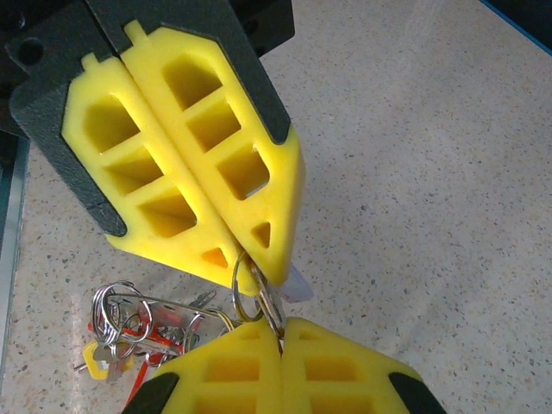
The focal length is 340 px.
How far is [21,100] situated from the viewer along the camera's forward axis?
0.241 ft

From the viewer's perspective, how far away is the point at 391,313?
0.828 feet

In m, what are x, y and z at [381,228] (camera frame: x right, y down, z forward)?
(0.092, 0.015, 0.296)

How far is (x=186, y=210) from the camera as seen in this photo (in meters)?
0.09

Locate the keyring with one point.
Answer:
[269,307]

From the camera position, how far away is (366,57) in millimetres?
456

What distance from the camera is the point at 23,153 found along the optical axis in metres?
0.30

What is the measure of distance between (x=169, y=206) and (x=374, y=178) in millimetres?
275

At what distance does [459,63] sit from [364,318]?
41.2 centimetres

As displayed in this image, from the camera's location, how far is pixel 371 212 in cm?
30.5

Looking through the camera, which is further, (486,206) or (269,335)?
(486,206)

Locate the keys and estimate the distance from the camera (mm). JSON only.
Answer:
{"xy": [130, 328], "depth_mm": 204}

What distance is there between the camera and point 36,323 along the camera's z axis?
0.22m

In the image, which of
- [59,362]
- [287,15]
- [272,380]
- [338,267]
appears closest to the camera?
[272,380]

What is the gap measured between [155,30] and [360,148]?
30.2 cm

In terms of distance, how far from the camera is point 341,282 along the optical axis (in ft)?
0.86

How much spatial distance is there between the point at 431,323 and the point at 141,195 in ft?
0.80

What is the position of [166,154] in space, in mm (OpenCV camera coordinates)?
(-25, -13, 76)
